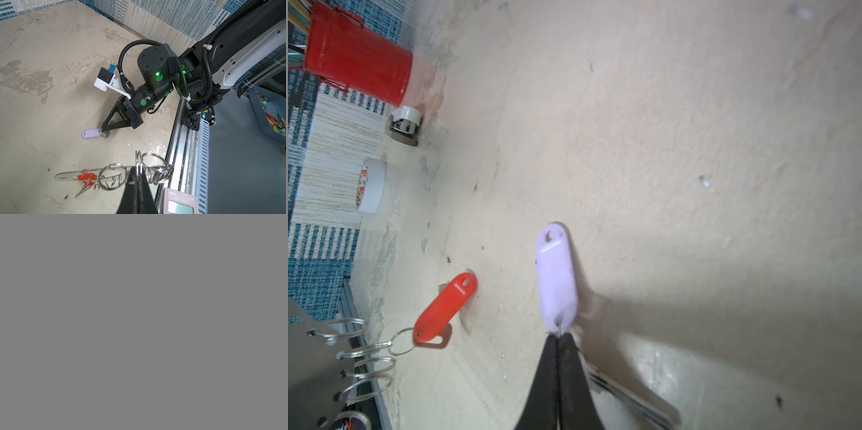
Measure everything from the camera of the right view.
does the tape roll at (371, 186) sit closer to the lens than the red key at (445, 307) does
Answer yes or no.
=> No
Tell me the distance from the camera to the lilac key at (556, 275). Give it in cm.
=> 11.8
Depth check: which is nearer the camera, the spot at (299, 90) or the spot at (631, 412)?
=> spot at (631, 412)
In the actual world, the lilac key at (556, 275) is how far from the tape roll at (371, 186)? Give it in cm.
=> 42.3
